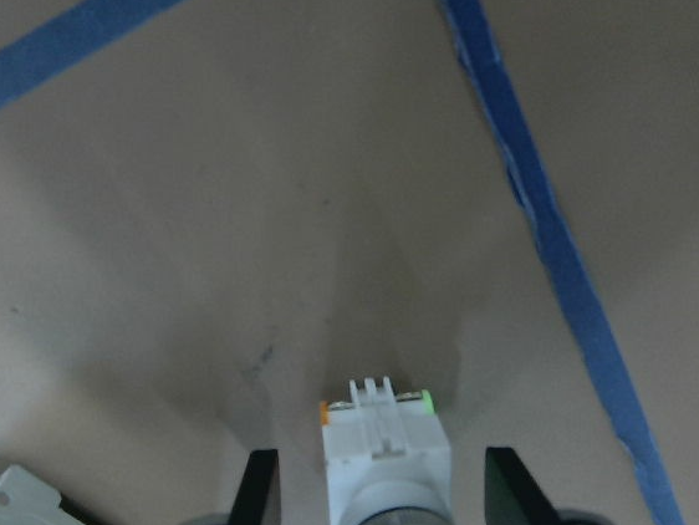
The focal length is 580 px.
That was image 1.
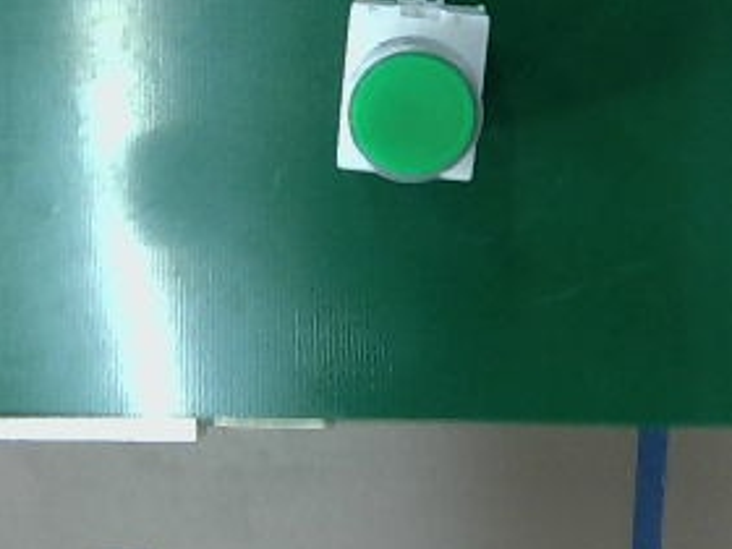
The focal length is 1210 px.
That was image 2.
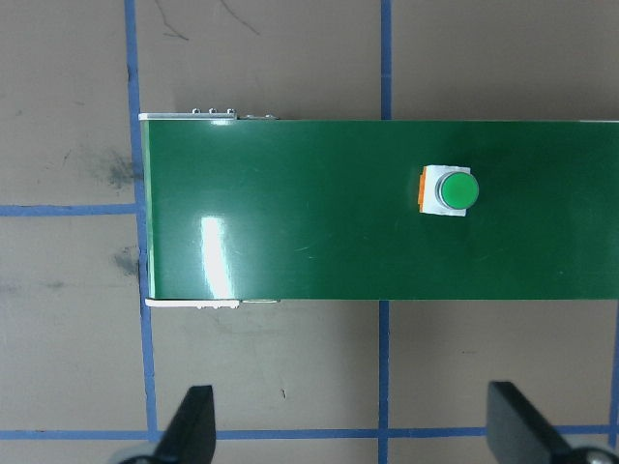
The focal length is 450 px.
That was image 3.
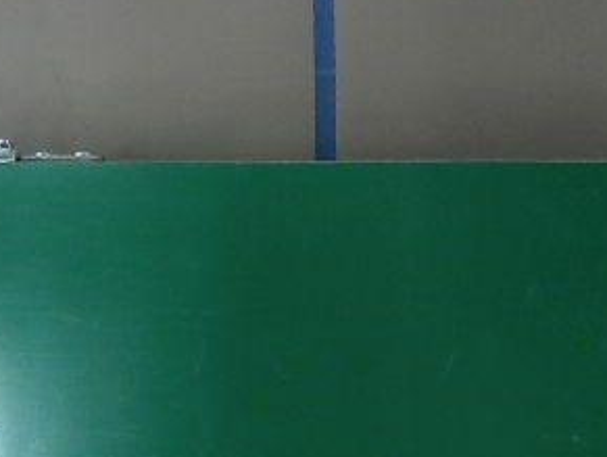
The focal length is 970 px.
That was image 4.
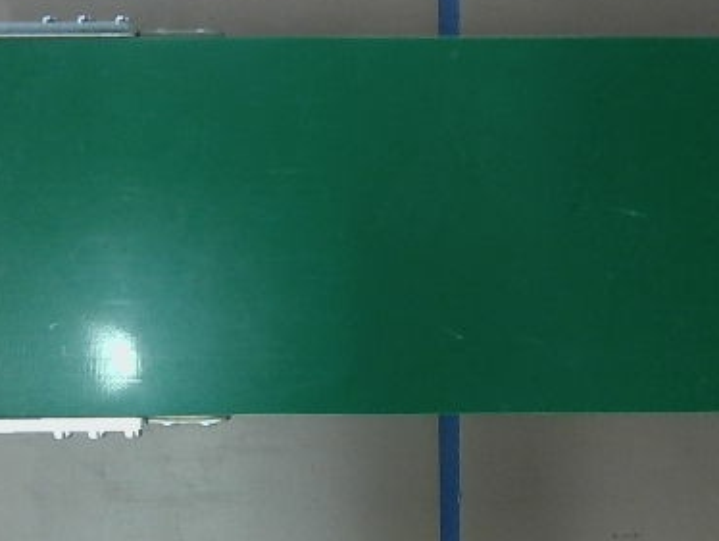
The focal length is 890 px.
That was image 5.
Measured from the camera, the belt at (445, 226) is 35.8 centimeters away.
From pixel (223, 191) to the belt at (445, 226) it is 8.9 centimeters.
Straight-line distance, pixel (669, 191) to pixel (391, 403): 14.0 centimeters.
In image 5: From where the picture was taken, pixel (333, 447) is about 42.8 centimeters away.
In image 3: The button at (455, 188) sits 33.4 centimeters from the camera.
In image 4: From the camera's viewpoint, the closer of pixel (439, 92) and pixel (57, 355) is pixel (57, 355).
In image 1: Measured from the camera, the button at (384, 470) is 13.6 centimeters away.
